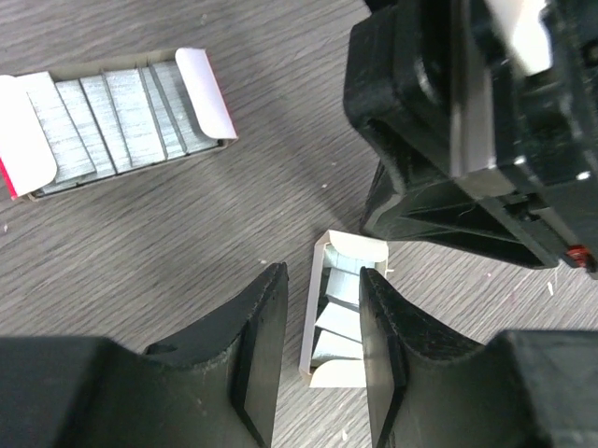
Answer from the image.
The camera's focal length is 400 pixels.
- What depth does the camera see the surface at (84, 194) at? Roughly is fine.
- Approximately 15 cm.
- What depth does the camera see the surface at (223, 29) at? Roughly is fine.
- Approximately 17 cm.
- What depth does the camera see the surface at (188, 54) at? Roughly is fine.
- Approximately 15 cm.
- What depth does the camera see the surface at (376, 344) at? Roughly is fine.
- Approximately 10 cm.
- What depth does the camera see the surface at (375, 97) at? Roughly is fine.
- Approximately 7 cm.
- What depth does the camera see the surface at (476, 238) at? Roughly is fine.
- Approximately 14 cm.
